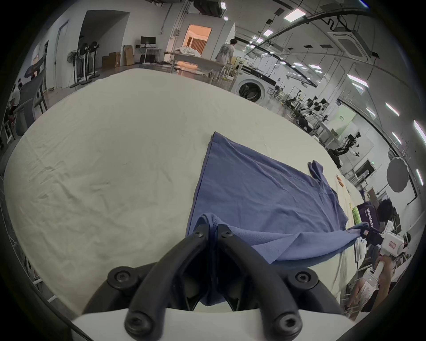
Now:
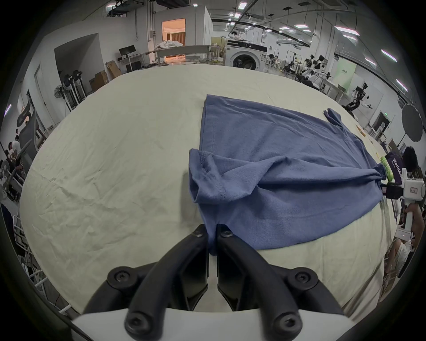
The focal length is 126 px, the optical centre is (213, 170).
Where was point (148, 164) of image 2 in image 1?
[156, 193]
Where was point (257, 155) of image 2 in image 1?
[240, 202]
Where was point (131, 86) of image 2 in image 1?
[143, 88]
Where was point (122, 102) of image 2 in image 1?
[133, 107]
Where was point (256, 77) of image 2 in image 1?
[259, 118]
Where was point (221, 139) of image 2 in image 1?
[218, 183]
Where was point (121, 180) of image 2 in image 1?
[129, 201]
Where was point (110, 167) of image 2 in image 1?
[118, 184]
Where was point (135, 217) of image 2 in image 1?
[142, 238]
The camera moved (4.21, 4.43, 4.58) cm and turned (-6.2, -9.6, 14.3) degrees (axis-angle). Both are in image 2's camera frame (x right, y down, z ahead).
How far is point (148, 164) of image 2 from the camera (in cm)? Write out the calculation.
Match in image 1: (156, 193)
Lens distortion: too large to triangulate
Depth by eye ≈ 17.0 cm
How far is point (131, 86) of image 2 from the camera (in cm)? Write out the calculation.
Match in image 1: (143, 88)
Lens distortion: too large to triangulate
Depth by eye ≈ 40.1 cm
